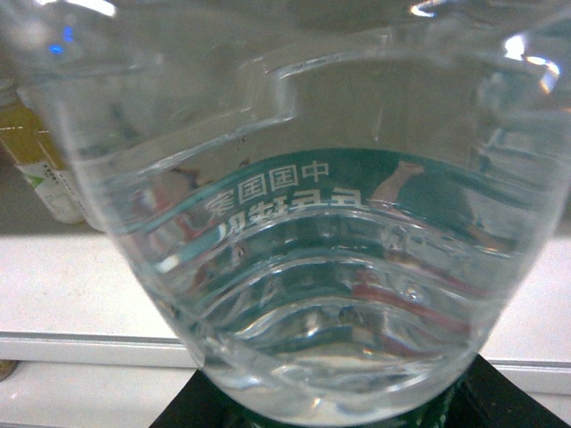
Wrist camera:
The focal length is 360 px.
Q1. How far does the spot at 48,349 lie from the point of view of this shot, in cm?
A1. Roughly 34.9 cm from the viewpoint.

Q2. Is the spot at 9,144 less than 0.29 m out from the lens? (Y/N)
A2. N

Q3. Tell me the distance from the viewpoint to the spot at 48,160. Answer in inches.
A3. Close to 15.8 in.

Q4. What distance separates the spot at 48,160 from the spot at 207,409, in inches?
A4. roughly 17.3 in

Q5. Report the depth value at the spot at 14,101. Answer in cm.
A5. Roughly 36.0 cm.

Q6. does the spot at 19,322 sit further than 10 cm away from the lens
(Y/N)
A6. Y

